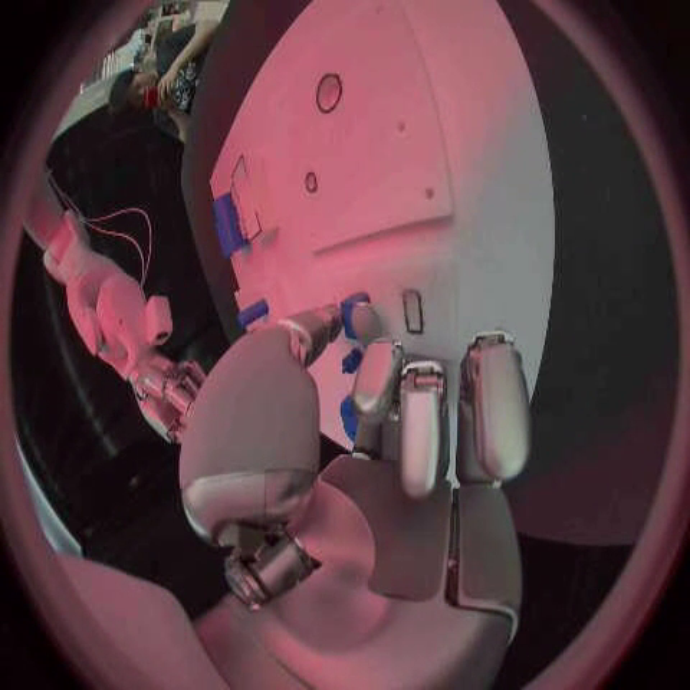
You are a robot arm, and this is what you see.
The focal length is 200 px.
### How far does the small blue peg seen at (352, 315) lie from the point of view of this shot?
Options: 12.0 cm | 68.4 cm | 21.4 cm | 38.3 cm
12.0 cm

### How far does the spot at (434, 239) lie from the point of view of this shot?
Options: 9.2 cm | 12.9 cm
9.2 cm

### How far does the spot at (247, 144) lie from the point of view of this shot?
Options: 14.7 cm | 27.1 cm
14.7 cm

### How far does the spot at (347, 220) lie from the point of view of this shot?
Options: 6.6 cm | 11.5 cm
11.5 cm

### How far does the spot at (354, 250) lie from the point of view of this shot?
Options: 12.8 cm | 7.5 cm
12.8 cm

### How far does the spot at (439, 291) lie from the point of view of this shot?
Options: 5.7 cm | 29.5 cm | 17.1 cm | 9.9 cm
9.9 cm

